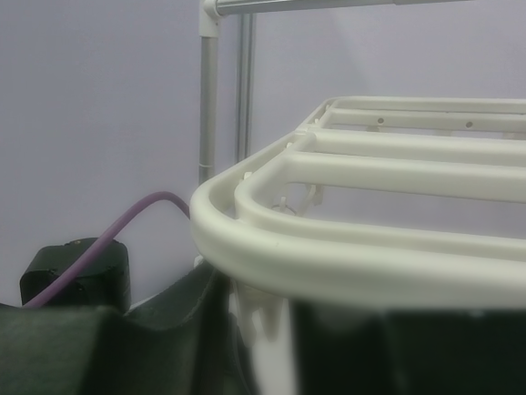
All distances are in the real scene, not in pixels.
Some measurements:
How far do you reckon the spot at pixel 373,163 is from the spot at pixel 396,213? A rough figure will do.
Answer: It's about 0.57 m.
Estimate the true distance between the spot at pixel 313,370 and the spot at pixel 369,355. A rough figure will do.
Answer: ~0.03 m
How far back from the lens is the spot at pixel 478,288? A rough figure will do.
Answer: It's 0.07 m away.
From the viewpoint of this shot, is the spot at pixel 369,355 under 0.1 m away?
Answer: yes
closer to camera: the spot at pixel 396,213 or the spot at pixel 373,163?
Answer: The spot at pixel 373,163, it seems.
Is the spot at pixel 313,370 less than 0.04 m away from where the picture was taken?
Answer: no
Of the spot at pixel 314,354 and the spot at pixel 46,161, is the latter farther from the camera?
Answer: yes
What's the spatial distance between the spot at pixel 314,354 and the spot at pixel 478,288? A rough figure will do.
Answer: Approximately 0.03 m.
